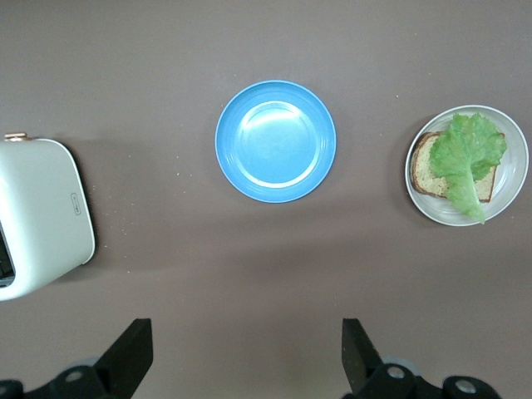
(1) How should I move, left or right, to get my gripper in line with the toaster at pixel 45,218?
Solution: Left.
(2) my fingertips and the blue plate at pixel 276,135: how far apart?
Solution: Roughly 16.6 inches.
(3) Measure how far the toaster at pixel 45,218 sits above or below the gripper's centerline in the wrist view.
Solution: Up: 0.5 inches.
